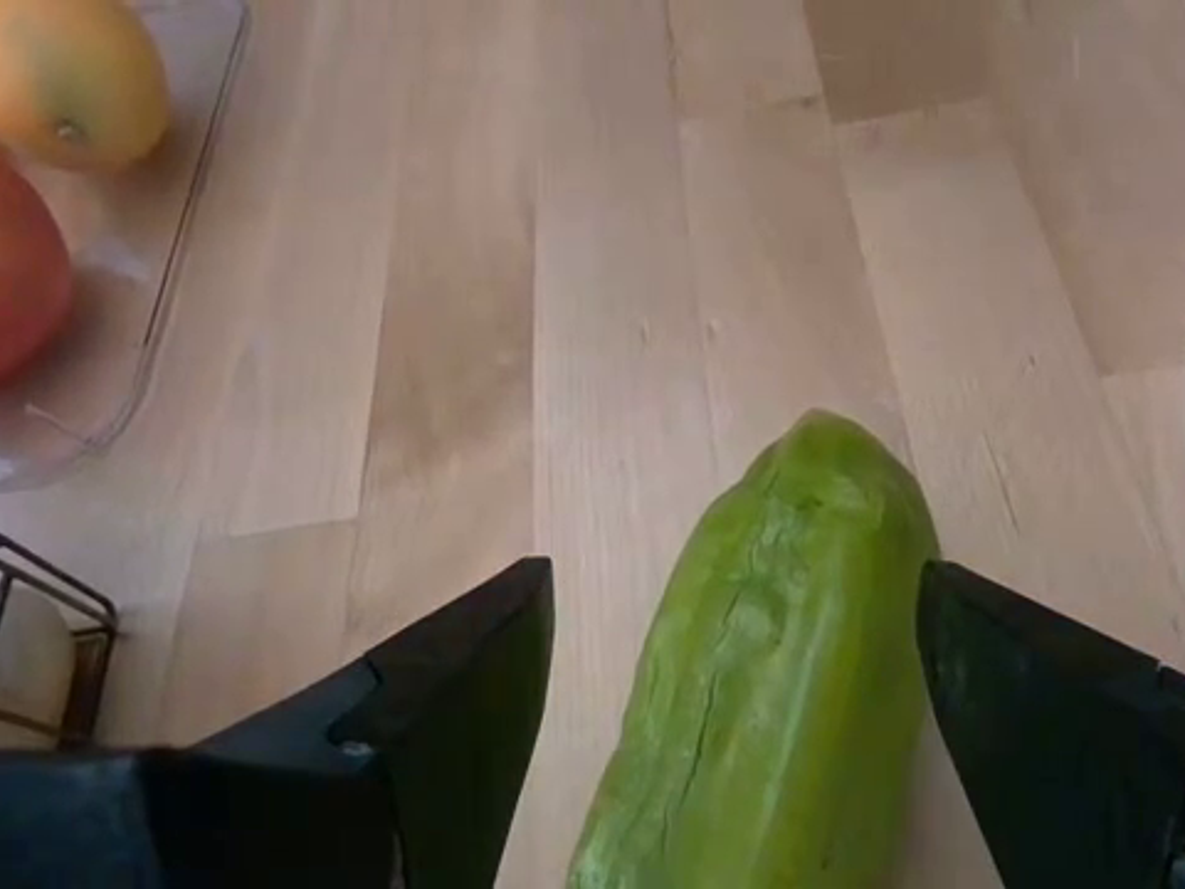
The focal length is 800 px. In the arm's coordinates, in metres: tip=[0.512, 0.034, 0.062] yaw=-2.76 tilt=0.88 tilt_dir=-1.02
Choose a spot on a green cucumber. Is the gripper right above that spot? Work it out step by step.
Green cucumber: pixel (749, 801)
Going straight down, the gripper lands at: (763, 640)
Gap right in the image ~ -0.003 m
Gap up in the image ~ -0.025 m
Image right, in the arm's axes = (cos(yaw), sin(yaw)) = (cos(-2.76), sin(-2.76)) = (-0.928, -0.372)
Image up, in the arm's axes = (-sin(yaw), cos(yaw)) = (0.372, -0.928)
Move = gap right * image right + gap up * image up = -0.003 * (-0.928, -0.372) + (-0.025) * (0.372, -0.928) = (-0.007, 0.024) m
Goal = tip + move = (0.512, 0.034) + (-0.007, 0.024) = (0.505, 0.058) m
Distance to move = sqrt((-0.007)**2 + 0.024**2) = 0.025 m
Lined up (within 0.02 m)? 0.025 >= 0.02, so no
